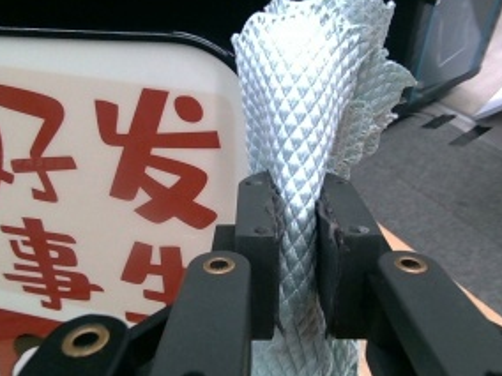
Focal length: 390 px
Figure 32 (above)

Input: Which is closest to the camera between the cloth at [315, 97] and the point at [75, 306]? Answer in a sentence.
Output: It looks like the cloth at [315, 97] is nearer.
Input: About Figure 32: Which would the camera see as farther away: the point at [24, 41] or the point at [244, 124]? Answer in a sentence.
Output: The point at [24, 41] is the more distant one.
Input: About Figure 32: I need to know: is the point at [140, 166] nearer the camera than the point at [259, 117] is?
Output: no
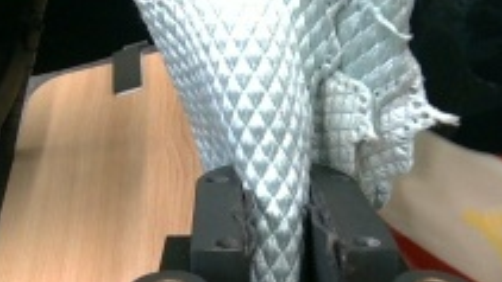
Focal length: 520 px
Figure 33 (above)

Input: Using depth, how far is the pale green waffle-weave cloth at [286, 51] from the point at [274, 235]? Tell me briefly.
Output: Close to 3.1cm.
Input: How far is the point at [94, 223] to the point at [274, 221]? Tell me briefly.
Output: Somewhere around 21.8cm.
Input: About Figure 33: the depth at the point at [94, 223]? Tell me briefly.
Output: 28.3cm, roughly.
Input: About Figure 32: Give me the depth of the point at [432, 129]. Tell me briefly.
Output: Maybe 153.0cm.
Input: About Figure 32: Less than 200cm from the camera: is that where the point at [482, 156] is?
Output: yes
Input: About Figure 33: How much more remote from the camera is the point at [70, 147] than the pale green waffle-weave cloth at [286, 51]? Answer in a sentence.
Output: Depth difference is 23.9cm.
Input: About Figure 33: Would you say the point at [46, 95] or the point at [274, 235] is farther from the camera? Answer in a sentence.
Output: The point at [46, 95] is farther.
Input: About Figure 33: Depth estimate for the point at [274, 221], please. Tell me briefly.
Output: About 8.9cm from the camera.
